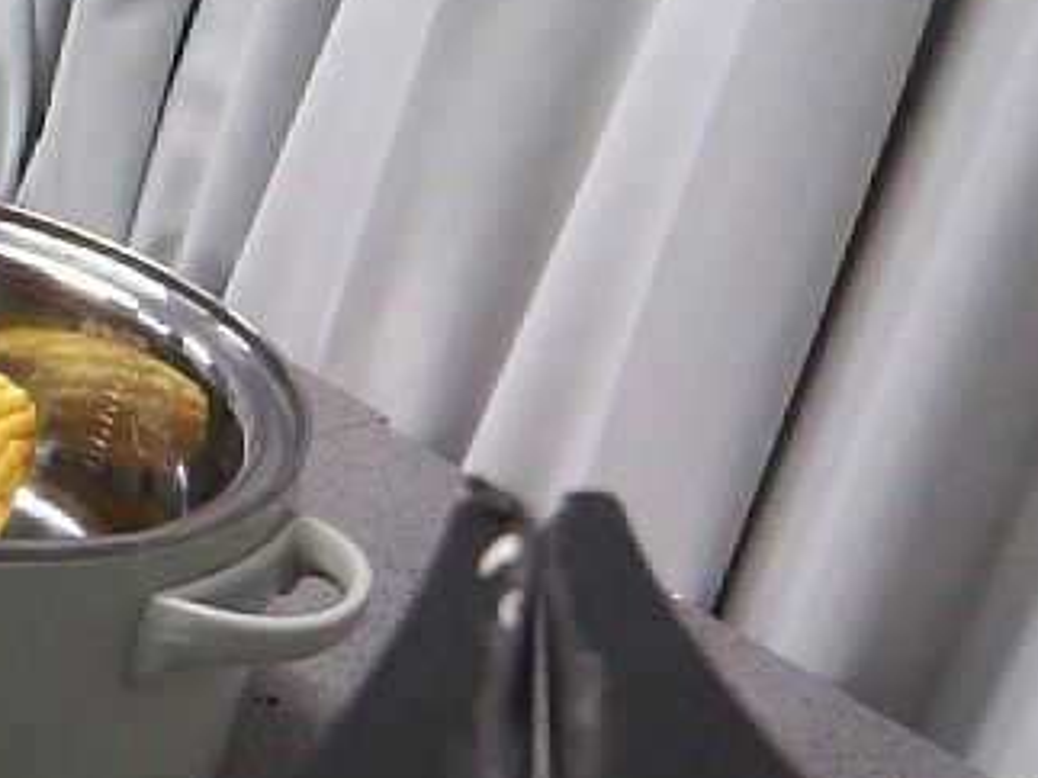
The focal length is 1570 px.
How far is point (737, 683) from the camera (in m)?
0.710
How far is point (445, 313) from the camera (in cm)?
83.9
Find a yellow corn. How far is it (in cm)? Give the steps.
Pixel: (114, 403)
Edge pixels: (61, 444), (114, 338)
Size in the image = sqrt((114 - 61)^2 + (444 - 338)^2) = 119 px
Real size ≈ 4.1 cm
Distance from the camera = focal length * real size / size in the image = 1570 * 4.1 / 119 = 54.1 cm
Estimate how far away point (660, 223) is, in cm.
76.2
